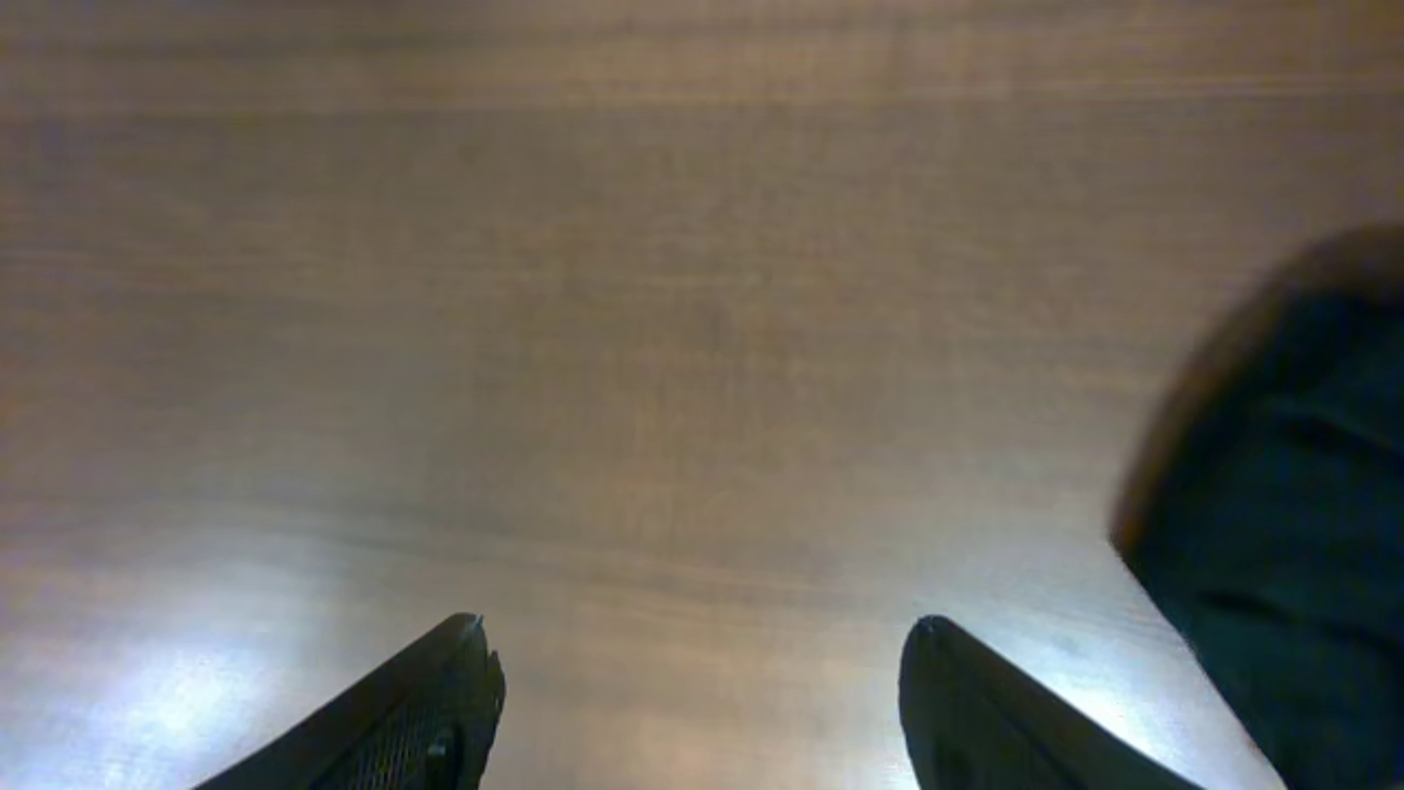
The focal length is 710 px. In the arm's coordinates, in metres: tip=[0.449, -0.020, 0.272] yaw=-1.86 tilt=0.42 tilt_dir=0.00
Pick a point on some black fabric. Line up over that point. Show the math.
Black fabric: pixel (1264, 560)
Going straight down, the gripper lands at: (767, 446)
Gap right in the picture ≈ 0.218 m
Gap up in the picture ≈ -0.042 m
Picture right, in the arm's axes = (cos(yaw), sin(yaw)) = (cos(-1.86), sin(-1.86)) = (-0.285, -0.958)
Picture up, in the arm's axes = (-sin(yaw), cos(yaw)) = (0.958, -0.285)
Move = gap right × picture right + gap up × picture up = 0.218 × (-0.285, -0.958) + (-0.042) × (0.958, -0.285) = (-0.102, -0.197) m
Goal = tip + move = (0.449, -0.020) + (-0.102, -0.197) = (0.347, -0.217) m
Length of the move = √((-0.102)² + (-0.197)²) = 0.222 m
Lined up to begin with (within 0.02 m)? 0.222 ≥ 0.02, so no
